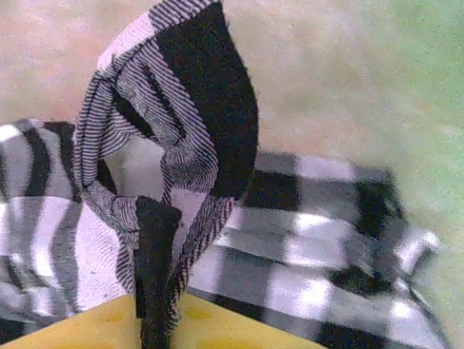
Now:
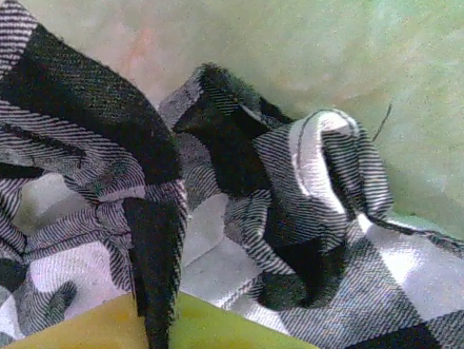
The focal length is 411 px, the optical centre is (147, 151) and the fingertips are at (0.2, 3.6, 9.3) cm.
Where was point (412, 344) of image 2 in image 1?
[371, 345]
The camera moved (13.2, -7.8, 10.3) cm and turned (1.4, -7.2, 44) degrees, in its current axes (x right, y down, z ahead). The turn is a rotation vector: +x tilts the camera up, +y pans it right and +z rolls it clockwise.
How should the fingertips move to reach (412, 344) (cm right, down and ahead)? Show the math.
Same point in image 1: (371, 345)
Lens distortion: small
Corrected for the turn = (371, 345) rotated by (-1.4, 7.2, -44) degrees = (528, 123)
Shift in y = 123 − 344 = -221 px
Pixels from centre = 123 − 151 = -28 px
Depth = (focal length × move down − pixels from centre × move ahead) ÷ shift = (411 × (-7.8) − (-28) × 10.3) ÷ (-221) = (-3205.8 − (-288.4)) ÷ (-221) = -2917.4 ÷ (-221) = 13.2 cm
Right of the camera ≈ 8.7 cm
Down from the camera ≈ 6.3 cm
Offset = (right, down, depth) − fingertips = (8.7, 6.3, 13.2) − (0.2, 3.6, 9.3) = (8.5, 2.7, 3.9) cm
Is that point where the fingertips would close? no
